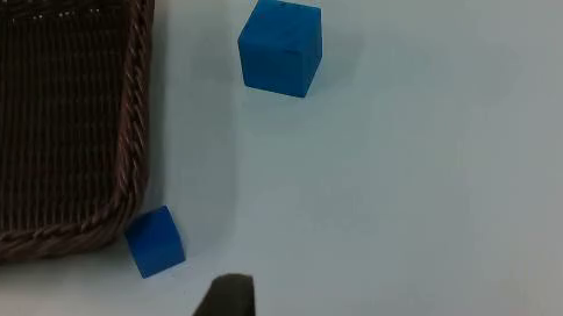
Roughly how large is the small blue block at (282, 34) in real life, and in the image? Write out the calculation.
Real span: about 6.6 cm
Edges: (272, 90), (288, 2)
Span in pixels = sqrt((288 - 272)^2 + (90 - 2)^2) = 89 px
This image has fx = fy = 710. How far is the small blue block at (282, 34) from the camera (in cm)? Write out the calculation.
Distance = focal length * real span / span in pixels = 710 * 6.6 / 89 = 52.7 cm
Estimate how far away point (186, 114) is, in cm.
52.8
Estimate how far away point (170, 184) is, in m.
0.486
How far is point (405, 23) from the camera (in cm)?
58.1
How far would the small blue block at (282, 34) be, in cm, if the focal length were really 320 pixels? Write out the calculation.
Distance = focal length * real span / span in pixels = 320 * 6.6 / 89 = 23.7 cm
